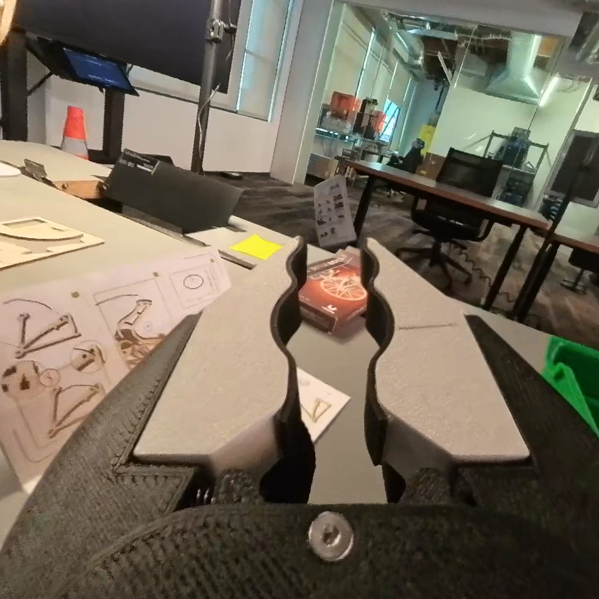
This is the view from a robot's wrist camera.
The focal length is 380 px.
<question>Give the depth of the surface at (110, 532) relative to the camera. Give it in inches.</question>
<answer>2.3 inches</answer>
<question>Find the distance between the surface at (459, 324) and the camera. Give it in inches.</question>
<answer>3.5 inches</answer>
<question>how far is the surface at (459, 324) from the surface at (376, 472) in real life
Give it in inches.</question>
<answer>6.5 inches</answer>
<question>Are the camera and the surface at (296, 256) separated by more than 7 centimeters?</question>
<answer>yes</answer>
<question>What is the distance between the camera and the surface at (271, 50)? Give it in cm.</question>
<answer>465.3 centimeters</answer>
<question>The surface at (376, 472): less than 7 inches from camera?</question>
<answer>no</answer>
